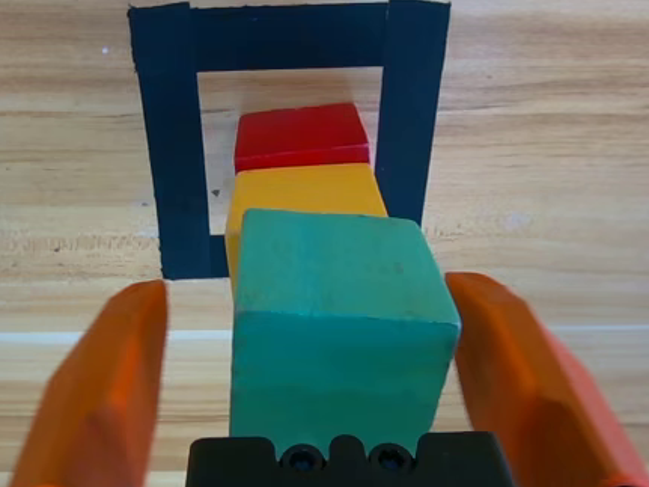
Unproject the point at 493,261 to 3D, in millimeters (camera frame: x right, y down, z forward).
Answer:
(67, 7, 244)

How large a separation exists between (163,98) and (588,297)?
0.189 meters

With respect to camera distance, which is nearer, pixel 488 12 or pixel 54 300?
pixel 488 12

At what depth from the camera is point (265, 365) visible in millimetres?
109

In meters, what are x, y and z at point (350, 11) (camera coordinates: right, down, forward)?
(0.008, -0.074, 0.193)

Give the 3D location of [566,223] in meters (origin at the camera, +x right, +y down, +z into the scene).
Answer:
(0.093, -0.007, 0.238)

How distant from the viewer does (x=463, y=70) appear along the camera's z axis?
0.673ft

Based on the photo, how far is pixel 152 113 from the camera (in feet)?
0.667

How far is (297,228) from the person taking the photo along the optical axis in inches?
5.05

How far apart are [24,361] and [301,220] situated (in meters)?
0.187

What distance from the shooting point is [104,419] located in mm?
94

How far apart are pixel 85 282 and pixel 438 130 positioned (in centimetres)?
15.0

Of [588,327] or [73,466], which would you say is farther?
[588,327]

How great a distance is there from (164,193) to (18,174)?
0.054 meters

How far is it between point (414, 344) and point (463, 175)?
13.0 cm

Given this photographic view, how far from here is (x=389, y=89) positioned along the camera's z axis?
206mm

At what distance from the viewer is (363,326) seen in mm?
106

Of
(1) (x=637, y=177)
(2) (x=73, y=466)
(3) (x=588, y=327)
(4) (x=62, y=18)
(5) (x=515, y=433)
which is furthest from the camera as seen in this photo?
(3) (x=588, y=327)

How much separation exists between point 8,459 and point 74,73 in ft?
0.669

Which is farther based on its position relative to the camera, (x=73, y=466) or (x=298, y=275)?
(x=298, y=275)

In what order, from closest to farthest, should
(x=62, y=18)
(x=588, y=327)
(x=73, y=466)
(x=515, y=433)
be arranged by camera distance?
1. (x=73, y=466)
2. (x=515, y=433)
3. (x=62, y=18)
4. (x=588, y=327)

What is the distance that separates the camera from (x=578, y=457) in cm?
9.4

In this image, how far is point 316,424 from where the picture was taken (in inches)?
4.60
